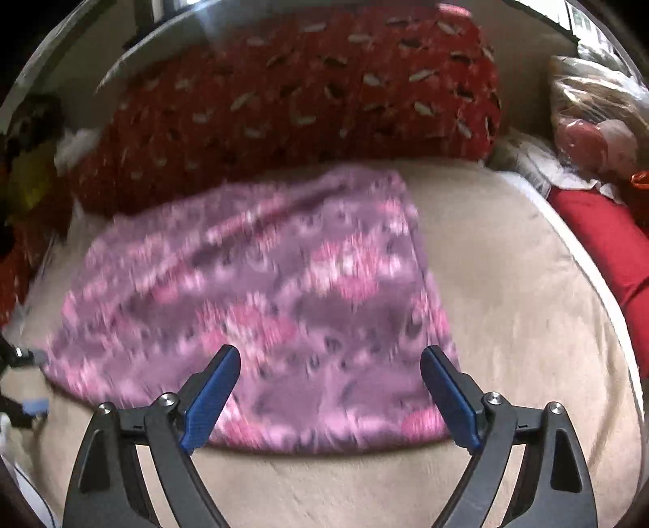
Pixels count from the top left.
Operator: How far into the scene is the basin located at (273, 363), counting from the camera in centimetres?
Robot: I don't see the basin anywhere in the frame.
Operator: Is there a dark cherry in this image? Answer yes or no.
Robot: No.
